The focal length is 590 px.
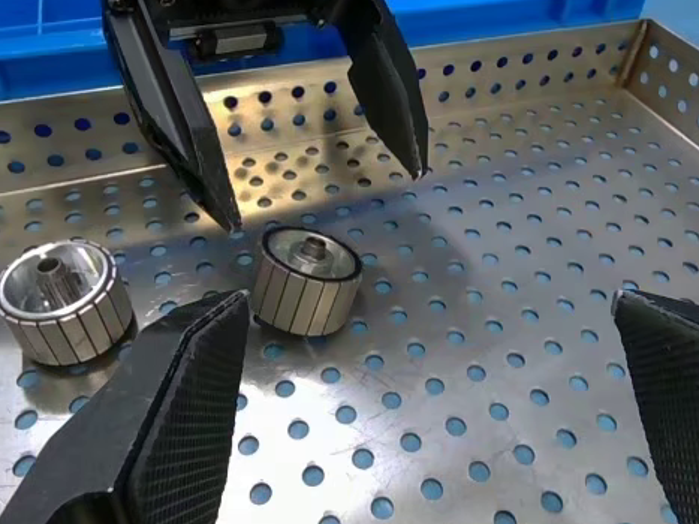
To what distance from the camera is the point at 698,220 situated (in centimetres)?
25.1

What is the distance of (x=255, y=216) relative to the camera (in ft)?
0.80

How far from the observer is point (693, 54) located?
0.28 m

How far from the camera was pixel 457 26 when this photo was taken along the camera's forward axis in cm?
26.6

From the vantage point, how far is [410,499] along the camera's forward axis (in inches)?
6.54

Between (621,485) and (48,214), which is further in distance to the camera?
(48,214)

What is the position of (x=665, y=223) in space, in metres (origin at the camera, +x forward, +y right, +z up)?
(0.250, 0.137, 0.017)

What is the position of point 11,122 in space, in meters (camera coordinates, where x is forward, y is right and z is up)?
(0.224, -0.131, 0.054)

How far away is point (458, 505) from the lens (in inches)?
6.51

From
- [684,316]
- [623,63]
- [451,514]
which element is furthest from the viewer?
[623,63]

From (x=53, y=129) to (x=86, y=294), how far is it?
0.279 feet

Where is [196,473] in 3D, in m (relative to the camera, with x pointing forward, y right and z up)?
(0.075, -0.020, -0.027)

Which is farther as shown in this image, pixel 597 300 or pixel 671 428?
pixel 597 300

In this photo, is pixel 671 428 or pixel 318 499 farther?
pixel 318 499

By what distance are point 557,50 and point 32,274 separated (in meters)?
0.26

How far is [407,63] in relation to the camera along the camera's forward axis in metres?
0.21

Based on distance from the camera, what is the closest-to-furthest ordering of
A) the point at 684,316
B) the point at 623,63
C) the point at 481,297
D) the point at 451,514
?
the point at 684,316, the point at 451,514, the point at 481,297, the point at 623,63

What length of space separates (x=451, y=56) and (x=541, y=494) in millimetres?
194

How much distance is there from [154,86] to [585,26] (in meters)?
0.23

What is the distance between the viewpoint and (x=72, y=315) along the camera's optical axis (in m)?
0.17

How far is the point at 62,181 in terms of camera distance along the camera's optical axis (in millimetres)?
249

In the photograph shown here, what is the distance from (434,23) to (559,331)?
0.483ft

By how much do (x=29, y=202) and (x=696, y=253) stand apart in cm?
27.7
